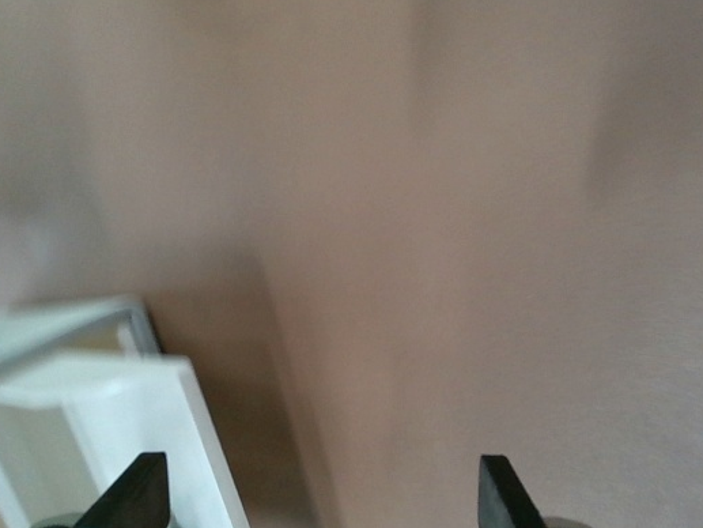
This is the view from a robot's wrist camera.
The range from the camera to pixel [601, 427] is 26 cm.
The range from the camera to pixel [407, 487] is 35 cm.
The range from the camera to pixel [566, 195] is 24 cm.
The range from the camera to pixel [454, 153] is 26 cm.
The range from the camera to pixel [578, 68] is 22 cm.
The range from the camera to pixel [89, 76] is 43 cm.
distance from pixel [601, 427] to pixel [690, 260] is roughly 9 cm
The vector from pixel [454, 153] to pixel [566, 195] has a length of 6 cm.
